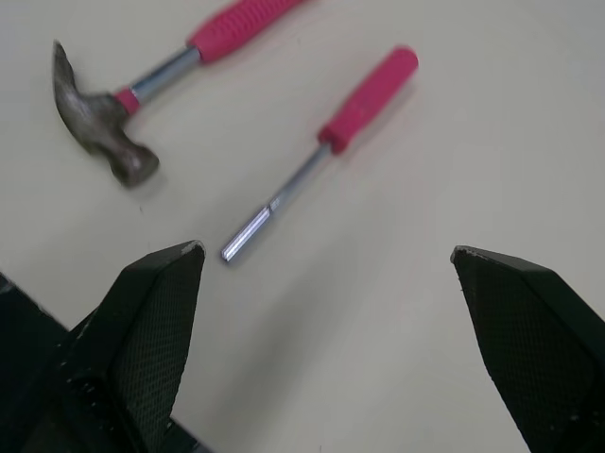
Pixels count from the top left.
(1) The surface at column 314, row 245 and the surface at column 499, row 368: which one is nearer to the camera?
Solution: The surface at column 499, row 368.
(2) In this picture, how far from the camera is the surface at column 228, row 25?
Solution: 196 mm.
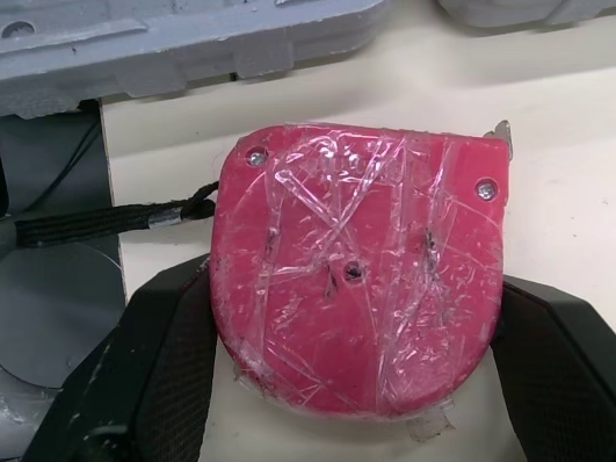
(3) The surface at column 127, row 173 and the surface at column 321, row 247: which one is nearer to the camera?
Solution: The surface at column 321, row 247.
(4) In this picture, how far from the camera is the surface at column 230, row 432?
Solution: 93 mm.
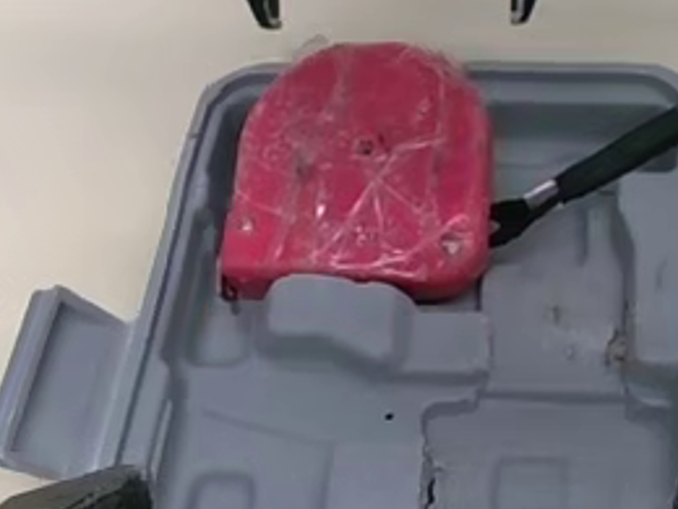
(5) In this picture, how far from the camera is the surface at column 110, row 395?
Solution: 205 mm.
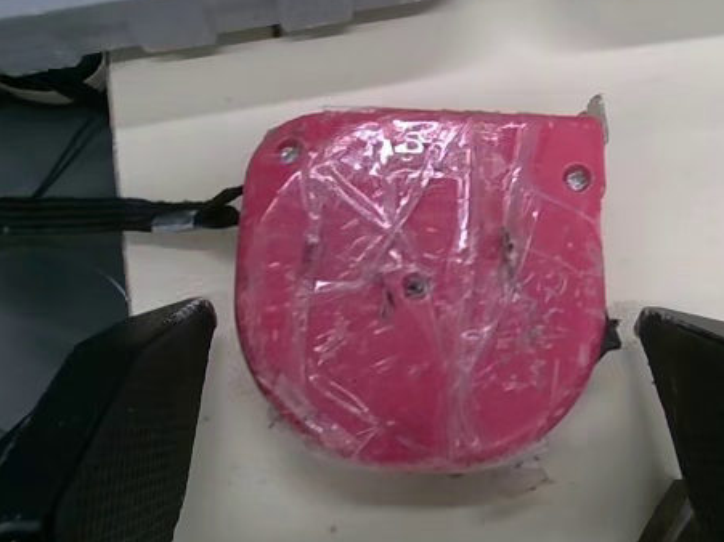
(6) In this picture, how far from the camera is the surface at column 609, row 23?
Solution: 115 mm.
